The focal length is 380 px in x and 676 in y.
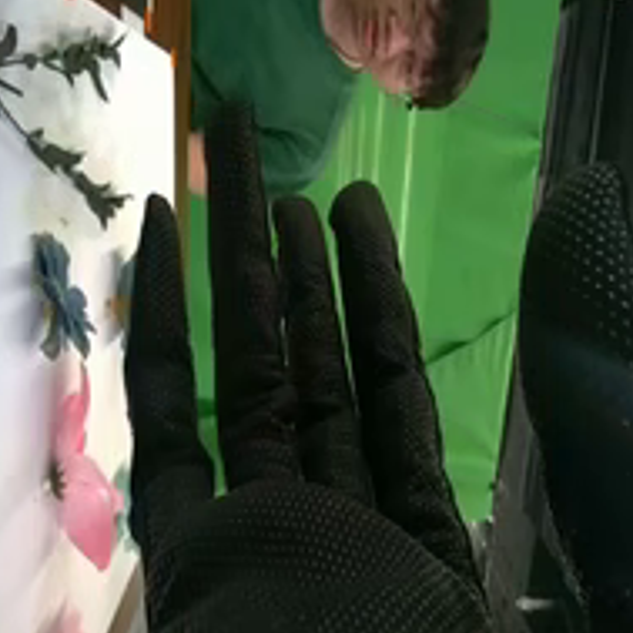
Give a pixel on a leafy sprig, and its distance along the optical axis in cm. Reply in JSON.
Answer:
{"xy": [45, 149], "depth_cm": 22.0}

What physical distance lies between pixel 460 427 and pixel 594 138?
7.658 feet

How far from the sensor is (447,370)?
163.0cm

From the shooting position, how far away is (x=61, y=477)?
0.797 ft

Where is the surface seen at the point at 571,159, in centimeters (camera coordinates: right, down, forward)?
(214.5, -74.9, 325.4)

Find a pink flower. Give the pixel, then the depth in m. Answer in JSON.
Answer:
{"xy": [85, 500], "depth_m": 0.244}

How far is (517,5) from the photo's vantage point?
1.485 metres

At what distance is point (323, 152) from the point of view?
0.858 metres

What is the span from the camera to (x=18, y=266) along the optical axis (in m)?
0.204

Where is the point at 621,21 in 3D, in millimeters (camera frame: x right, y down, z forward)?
(2135, -1165, 2717)

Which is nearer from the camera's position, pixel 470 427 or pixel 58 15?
pixel 58 15

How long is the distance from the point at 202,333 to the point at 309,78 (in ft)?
2.832

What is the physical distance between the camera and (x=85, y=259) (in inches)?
10.62

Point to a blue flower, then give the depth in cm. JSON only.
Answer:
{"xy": [61, 296], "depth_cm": 22.7}

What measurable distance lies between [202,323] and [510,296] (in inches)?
50.08

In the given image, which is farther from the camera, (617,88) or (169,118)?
(617,88)

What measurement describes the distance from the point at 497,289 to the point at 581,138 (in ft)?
7.196

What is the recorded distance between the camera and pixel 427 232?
1602 mm

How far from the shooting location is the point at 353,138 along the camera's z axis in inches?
60.43

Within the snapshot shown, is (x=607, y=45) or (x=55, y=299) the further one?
(x=607, y=45)
